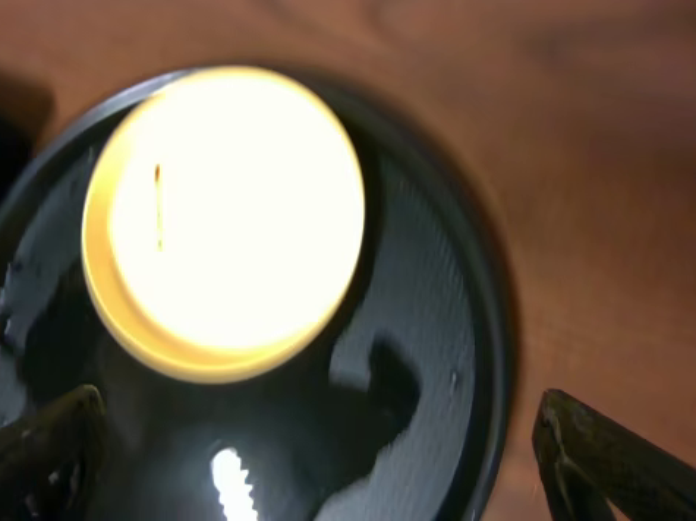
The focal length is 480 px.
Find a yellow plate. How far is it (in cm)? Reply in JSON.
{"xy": [221, 237], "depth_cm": 30.5}
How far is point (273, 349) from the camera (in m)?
0.282
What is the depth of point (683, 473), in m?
0.071
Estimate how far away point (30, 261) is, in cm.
34.1
